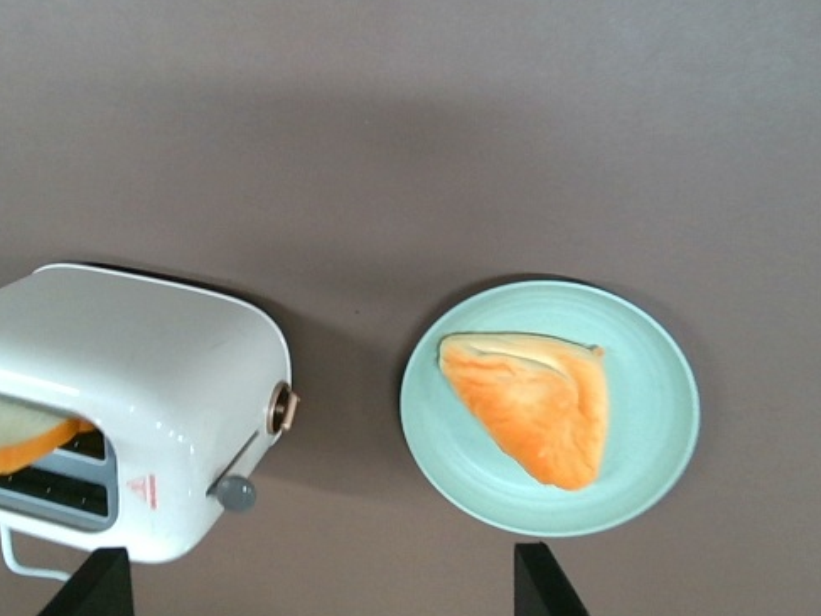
If you average the pixel positions of the orange pastry and the toaster button at pixel (231, 493), is the result to the right or left of the orange pastry?
left
From the viewpoint of someone facing the lens, which side is the orange pastry on when compared to the cream-white toaster, right or left?
left
If a vertical line is drawn on the image halfway between the cream-white toaster and the toaster button at pixel (231, 493), is the toaster button at pixel (231, 493) to its left or right?
right
